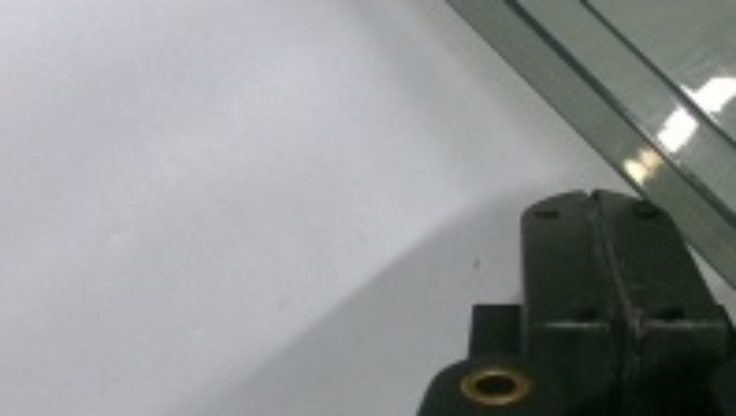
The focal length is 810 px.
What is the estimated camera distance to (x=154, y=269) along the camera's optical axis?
0.109m

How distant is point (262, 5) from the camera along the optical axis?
0.397 ft

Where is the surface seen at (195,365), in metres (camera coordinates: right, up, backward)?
(-0.021, -0.020, -0.105)

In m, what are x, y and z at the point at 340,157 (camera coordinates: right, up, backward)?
(-0.003, 0.007, -0.114)

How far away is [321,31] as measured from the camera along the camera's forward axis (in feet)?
0.393

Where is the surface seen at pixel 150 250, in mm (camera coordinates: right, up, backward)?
(-27, -6, -110)

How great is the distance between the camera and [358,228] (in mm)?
110

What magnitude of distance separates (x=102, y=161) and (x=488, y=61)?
0.054m

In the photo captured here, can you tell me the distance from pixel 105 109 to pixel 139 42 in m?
0.010

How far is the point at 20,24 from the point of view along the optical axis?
0.120m

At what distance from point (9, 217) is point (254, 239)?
3.0cm

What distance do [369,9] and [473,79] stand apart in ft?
0.059

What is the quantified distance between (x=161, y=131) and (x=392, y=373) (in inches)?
1.73

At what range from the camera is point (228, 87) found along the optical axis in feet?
0.383

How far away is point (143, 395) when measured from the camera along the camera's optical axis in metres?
0.104

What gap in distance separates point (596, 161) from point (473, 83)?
0.068 ft

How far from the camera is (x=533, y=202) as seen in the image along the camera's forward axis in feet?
0.367

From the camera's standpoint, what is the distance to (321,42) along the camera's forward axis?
0.119 metres
